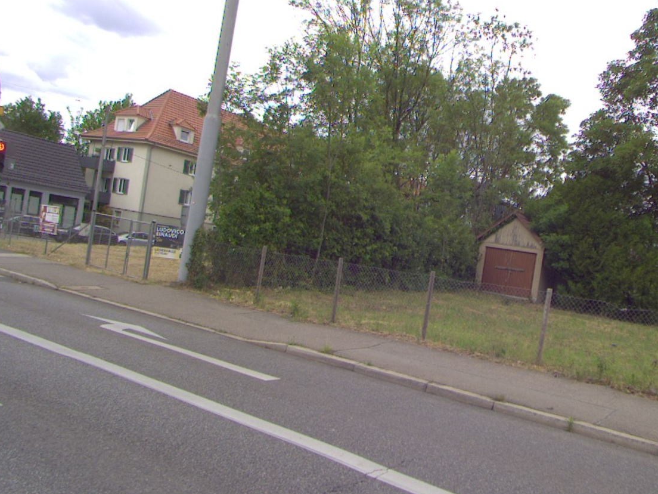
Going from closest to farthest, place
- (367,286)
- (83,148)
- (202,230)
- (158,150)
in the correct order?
(202,230)
(367,286)
(158,150)
(83,148)

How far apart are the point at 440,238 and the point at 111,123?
158 ft

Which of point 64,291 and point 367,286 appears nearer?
point 64,291

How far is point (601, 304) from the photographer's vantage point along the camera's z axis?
23.5m

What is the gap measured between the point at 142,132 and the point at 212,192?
1759 inches

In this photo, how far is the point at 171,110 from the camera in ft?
203

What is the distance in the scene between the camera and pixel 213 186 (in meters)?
17.2

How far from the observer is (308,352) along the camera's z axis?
29.7ft

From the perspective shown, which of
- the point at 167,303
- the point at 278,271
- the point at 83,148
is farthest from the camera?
the point at 83,148

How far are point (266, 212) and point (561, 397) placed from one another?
33.8ft

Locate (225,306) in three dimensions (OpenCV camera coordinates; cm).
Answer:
(-222, 127, 1346)

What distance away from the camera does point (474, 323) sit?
14.9 meters

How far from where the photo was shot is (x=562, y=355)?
1093 centimetres

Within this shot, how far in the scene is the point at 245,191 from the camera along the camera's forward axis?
1626 centimetres

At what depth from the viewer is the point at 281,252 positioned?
16.8 metres

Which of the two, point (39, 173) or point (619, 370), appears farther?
point (39, 173)

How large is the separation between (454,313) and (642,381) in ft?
24.7

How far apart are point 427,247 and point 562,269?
6.80 meters

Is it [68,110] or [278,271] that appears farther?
[68,110]

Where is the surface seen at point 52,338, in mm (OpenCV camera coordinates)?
(-3538, 1160, 8297)

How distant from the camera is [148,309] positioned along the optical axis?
40.1ft

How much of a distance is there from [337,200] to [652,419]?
38.7 feet

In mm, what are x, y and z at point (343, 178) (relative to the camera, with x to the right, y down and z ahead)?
(486, -1956, 17946)
